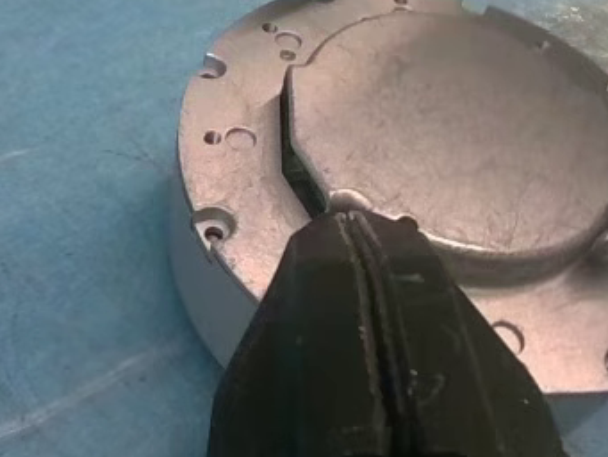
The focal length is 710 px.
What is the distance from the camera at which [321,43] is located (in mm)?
134

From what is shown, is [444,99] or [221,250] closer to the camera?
[221,250]

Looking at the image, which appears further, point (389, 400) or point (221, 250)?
point (221, 250)

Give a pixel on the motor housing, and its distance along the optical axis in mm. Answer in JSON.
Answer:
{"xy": [232, 277], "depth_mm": 104}

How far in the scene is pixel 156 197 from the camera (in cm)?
15.4

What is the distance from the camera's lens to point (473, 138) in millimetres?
123

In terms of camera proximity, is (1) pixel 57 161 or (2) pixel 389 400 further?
(1) pixel 57 161

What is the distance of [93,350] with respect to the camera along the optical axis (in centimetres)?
12.8

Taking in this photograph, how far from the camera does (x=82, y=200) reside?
0.148 meters

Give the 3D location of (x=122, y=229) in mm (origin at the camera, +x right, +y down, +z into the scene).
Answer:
(-38, 0, 146)

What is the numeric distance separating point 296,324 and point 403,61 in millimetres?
76

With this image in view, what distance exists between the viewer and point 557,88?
0.442 feet

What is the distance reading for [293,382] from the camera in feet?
0.218

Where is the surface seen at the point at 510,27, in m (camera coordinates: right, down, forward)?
(0.043, -0.042, 0.145)

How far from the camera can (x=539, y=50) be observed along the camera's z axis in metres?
0.141
